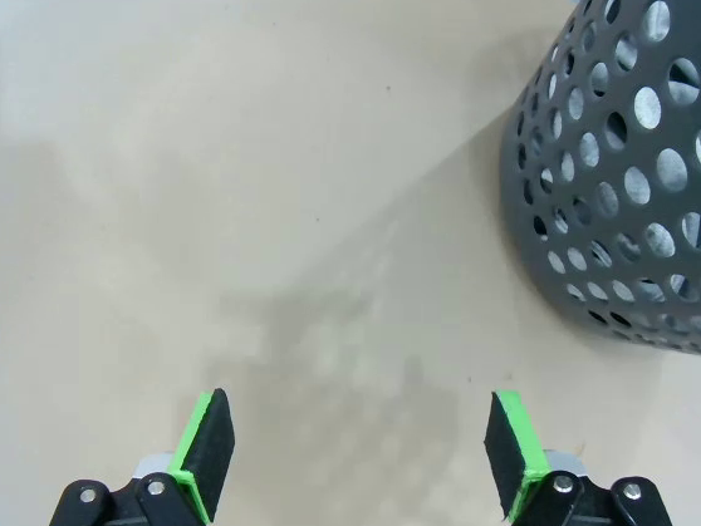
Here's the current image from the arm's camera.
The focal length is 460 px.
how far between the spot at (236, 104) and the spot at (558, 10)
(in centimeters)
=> My estimate is 26.3 centimeters.
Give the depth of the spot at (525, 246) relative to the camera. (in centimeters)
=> The spot at (525, 246) sits about 24.8 centimeters away.
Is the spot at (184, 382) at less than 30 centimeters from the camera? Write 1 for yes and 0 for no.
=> 1
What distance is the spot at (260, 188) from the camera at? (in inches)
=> 9.6 inches or so.
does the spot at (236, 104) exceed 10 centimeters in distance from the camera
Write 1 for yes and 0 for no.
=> 1
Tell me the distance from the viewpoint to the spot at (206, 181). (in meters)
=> Roughly 0.240 meters.
